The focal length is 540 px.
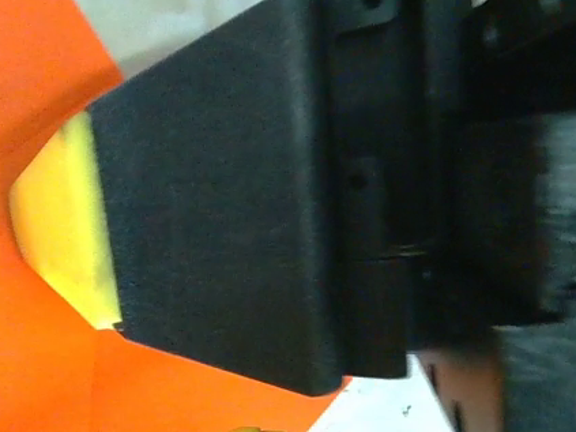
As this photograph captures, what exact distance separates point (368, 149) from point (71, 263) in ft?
0.164

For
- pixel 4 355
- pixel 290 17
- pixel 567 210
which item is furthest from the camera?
pixel 4 355

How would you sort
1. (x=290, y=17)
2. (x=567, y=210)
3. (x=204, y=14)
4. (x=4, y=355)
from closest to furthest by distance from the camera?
(x=567, y=210)
(x=290, y=17)
(x=4, y=355)
(x=204, y=14)

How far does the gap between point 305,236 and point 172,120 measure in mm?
25

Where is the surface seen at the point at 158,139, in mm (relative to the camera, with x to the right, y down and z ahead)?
(-19, -11, 78)

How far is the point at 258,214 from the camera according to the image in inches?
3.03

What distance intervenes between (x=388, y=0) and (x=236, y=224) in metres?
0.038

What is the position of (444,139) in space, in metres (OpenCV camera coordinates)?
(0.022, -0.011, 0.079)

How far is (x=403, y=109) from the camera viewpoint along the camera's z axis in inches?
3.16

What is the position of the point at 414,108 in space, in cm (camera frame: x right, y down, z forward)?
(1.8, -1.5, 8.0)

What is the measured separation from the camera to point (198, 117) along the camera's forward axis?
7.6 centimetres

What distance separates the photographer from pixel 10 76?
0.107 metres

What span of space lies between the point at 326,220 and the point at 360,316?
0.64 inches

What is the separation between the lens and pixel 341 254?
0.267 ft

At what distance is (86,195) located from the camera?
79 mm

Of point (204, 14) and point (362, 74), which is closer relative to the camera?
point (362, 74)

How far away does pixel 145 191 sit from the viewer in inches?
3.10

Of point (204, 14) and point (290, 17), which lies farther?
point (204, 14)

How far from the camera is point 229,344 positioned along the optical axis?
8.0 centimetres

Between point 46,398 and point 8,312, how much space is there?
0.021 m

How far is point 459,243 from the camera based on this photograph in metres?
0.078

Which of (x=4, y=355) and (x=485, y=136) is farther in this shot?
(x=4, y=355)
